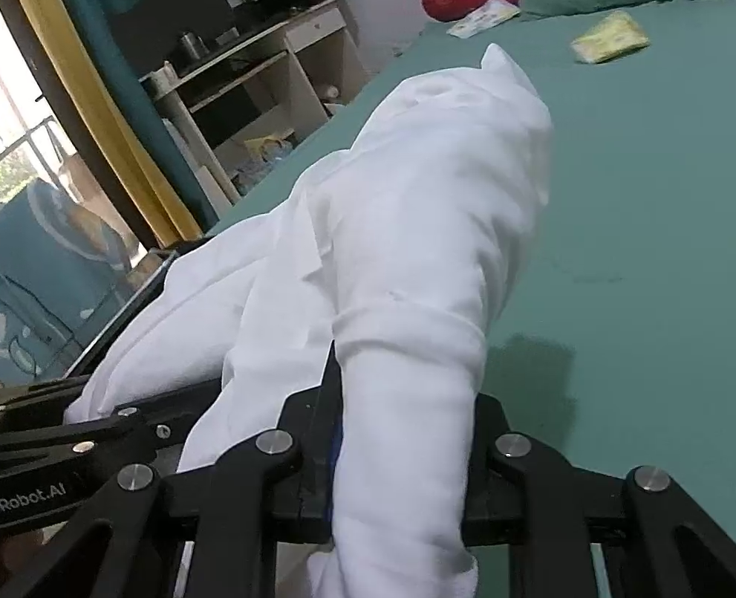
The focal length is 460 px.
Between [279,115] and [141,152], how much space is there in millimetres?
686

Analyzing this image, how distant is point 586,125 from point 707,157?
0.15 m

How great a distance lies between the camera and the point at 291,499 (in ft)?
0.24

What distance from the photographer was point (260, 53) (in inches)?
62.83

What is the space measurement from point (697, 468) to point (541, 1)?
111.7cm

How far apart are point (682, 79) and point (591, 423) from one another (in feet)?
1.42

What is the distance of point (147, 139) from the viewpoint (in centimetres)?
136.7

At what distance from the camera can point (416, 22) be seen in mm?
1671

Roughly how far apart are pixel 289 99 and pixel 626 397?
1.87 m

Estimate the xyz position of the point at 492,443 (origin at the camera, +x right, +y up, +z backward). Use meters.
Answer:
(0.023, -0.028, -0.083)

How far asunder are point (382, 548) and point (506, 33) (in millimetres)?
1066

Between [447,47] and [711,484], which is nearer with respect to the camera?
[711,484]

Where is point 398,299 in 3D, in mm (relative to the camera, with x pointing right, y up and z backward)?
(6, 0, -91)

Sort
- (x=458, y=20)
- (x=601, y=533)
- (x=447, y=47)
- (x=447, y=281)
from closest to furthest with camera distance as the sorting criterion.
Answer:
(x=601, y=533) → (x=447, y=281) → (x=447, y=47) → (x=458, y=20)

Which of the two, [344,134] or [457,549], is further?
[344,134]

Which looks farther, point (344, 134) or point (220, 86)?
point (220, 86)

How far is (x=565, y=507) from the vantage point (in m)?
0.06

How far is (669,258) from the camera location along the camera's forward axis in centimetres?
23.4

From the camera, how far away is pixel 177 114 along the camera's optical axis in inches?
54.64

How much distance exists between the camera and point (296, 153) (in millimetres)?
772

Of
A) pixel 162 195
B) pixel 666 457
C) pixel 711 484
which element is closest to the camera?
pixel 711 484

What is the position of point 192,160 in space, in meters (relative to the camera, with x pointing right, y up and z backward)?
(-0.631, 0.474, -1.488)

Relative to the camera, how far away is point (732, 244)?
0.21 metres
